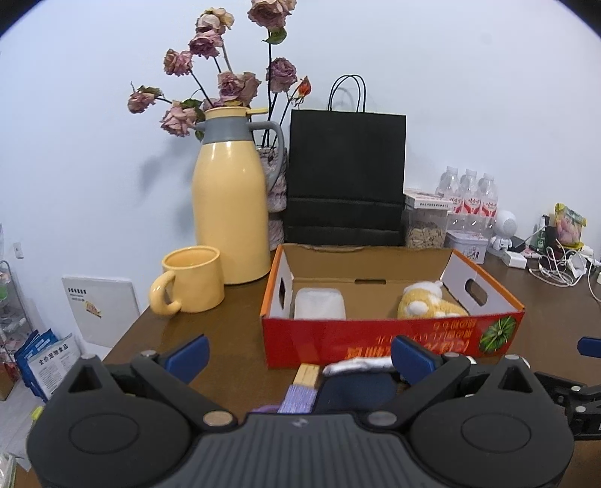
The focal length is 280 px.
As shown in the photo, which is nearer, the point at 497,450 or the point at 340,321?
the point at 497,450

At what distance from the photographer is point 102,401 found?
0.055 meters

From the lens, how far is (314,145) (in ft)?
1.823

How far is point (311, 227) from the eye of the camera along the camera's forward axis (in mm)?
622

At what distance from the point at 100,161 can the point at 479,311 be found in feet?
3.478

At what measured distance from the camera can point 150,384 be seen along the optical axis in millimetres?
70

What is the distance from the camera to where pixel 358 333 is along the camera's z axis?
27.6 centimetres

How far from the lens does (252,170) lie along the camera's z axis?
45.0cm

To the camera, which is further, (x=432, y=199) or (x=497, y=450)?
(x=432, y=199)

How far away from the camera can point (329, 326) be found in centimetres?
27.3

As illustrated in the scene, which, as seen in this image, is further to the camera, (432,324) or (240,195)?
(240,195)

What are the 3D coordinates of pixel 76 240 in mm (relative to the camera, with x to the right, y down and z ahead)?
(-844, -117, 793)

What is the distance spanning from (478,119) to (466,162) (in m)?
0.139

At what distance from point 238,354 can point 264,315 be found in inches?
3.37

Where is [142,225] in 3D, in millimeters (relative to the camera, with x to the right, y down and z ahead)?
(-492, -142, 760)

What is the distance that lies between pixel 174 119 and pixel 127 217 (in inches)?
18.39

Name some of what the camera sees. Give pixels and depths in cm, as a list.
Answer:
- seed jar (426,225): 59.3 cm
- yellow jug (229,210): 44.6 cm
- black bag (346,176): 57.5 cm
- purple block (301,394): 25.7 cm
- yellow mug (192,279): 38.6 cm

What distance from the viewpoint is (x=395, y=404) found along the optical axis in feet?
0.218
